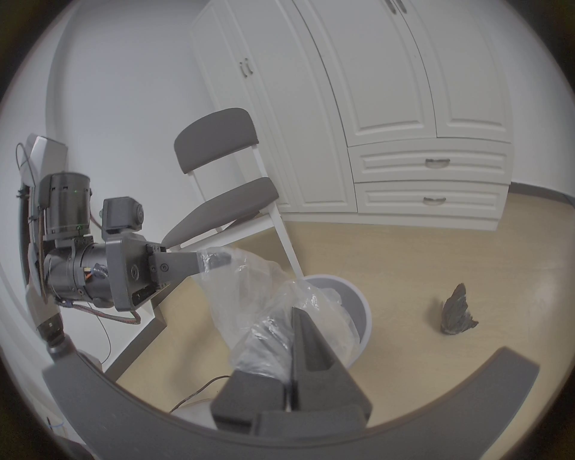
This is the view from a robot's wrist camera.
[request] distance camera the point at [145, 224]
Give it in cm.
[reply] Approximately 78.6 centimeters.
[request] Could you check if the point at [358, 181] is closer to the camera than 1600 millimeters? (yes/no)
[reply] Yes.
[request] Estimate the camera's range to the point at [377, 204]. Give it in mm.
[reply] Approximately 745 millimeters.
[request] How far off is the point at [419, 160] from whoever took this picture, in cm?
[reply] Approximately 50.3 centimeters.
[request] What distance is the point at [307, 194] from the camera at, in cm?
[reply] Approximately 95.1 centimeters.
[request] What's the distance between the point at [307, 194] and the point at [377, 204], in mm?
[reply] Approximately 415 millimeters.
